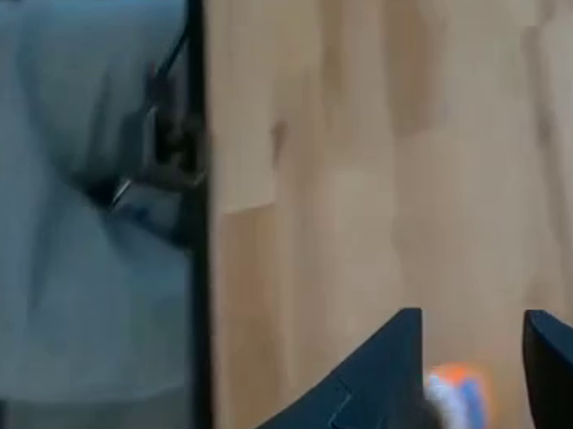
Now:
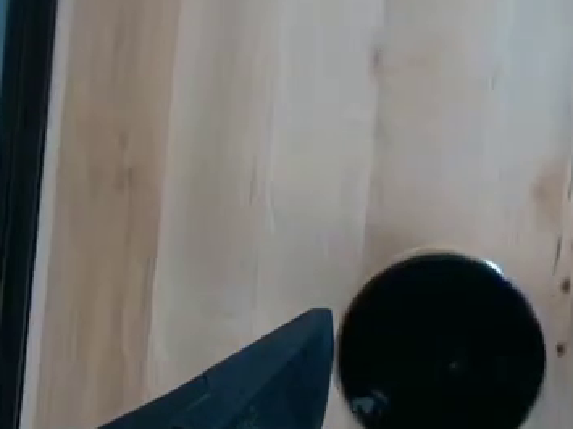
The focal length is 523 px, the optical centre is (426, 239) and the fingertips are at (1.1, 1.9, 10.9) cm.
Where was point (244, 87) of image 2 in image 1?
[320, 276]
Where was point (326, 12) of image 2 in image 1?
[359, 213]
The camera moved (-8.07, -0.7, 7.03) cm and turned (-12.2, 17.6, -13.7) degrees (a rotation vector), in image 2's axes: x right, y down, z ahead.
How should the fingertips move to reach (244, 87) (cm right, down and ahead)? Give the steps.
In image 1: (320, 276)
Lens distortion: small
Without the rotation = (320, 276) rotated by (12.2, -17.6, 13.7) degrees = (141, 111)
Parallax in x = 141 - 244 = -103 px
Pixels from centre = 141 - 426 = -285 px
Depth = (focal length * move right - pixels from centre * move ahead) / parallax = (523 * (-8.07) - (-285) * 7.03) / (-103) = (-4220.61 - (-2003.55)) / (-103) = -2217.06 / (-103) = 21.5 cm
Right of the camera = (x - centre x) * depth / focal length = (244 - 426) * 21.5 / 523 = -7.5 cm
Down from the camera = (y - centre y) * depth / focal length = (87 - 239) * 21.5 / 523 = -6.2 cm
From the fingertips = (right, down, depth) - fingertips = (-7.5, -6.2, 21.5) - (1.1, 1.9, 10.9) = (-8.6, -8.1, 10.6) cm
Between the fingers? no
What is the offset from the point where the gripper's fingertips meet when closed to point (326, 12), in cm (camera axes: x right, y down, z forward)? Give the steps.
In image 1: (359, 213)
Lens distortion: small
Without the rotation = (359, 213) rotated by (12.2, -17.6, 13.7) degrees = (202, 52)
Parallax in x = 202 - 326 = -124 px
Pixels from centre = 202 - 426 = -224 px
Depth = (focal length * move right - pixels from centre * move ahead) / parallax = (523 * (-8.07) - (-224) * 7.03) / (-124) = (-4220.61 - (-1574.72)) / (-124) = -2645.89 / (-124) = 21.3 cm
Right of the camera = (x - centre x) * depth / focal length = (326 - 426) * 21.3 / 523 = -4.1 cm
Down from the camera = (y - centre y) * depth / focal length = (12 - 239) * 21.3 / 523 = -9.2 cm
From the fingertips = (right, down, depth) - fingertips = (-4.1, -9.2, 21.3) - (1.1, 1.9, 10.9) = (-5.2, -11.1, 10.4) cm
Between the fingers? no
